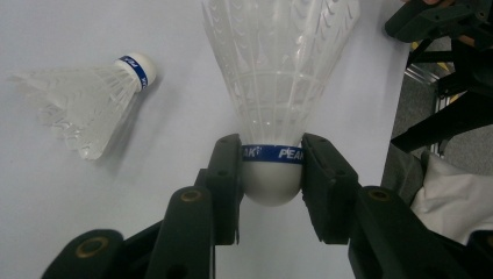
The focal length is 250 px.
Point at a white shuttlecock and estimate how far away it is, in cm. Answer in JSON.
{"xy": [80, 97], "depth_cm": 13.6}
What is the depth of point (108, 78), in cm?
15.7
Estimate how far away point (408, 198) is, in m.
0.37
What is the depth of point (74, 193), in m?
0.17
